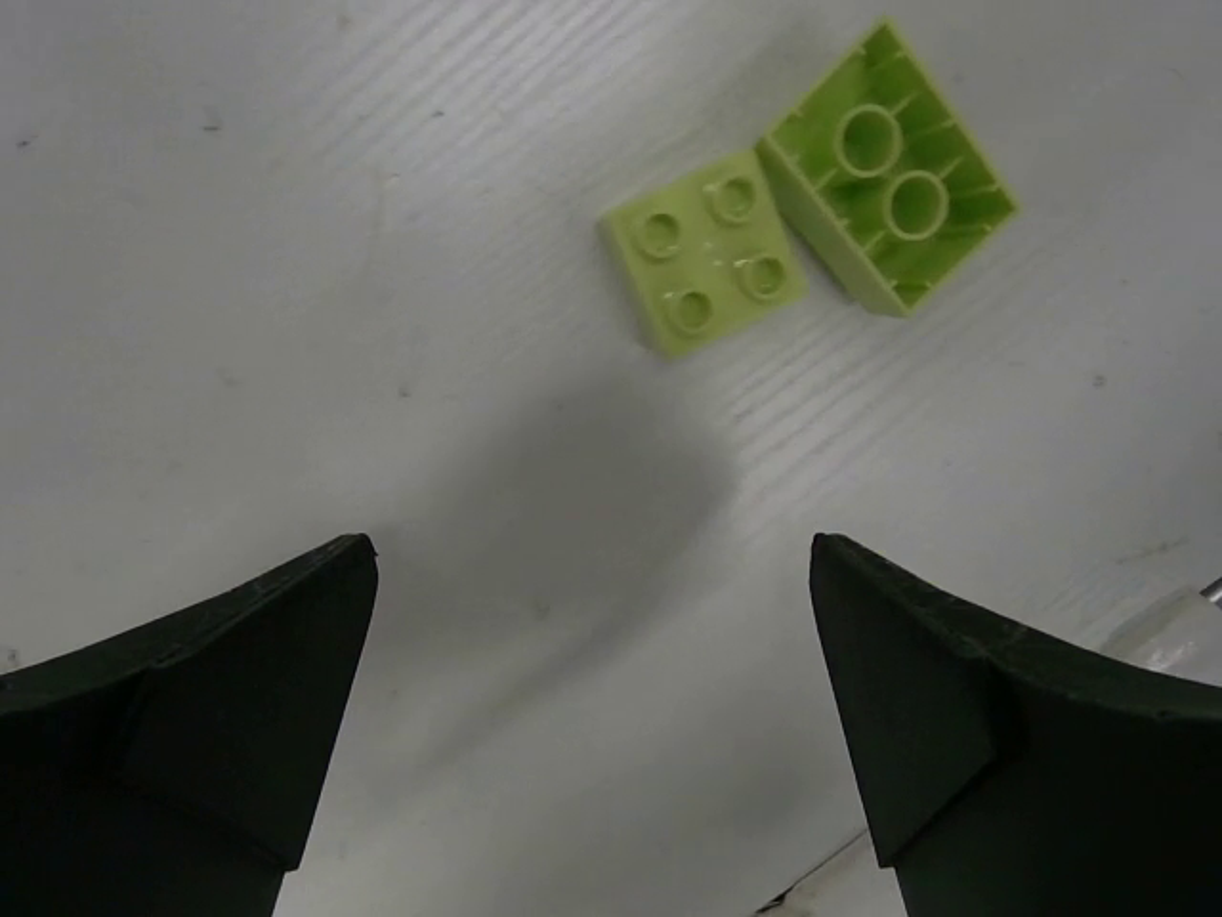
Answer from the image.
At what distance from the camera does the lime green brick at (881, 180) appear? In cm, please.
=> 14.7 centimetres
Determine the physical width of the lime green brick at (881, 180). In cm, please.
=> 4.5 centimetres
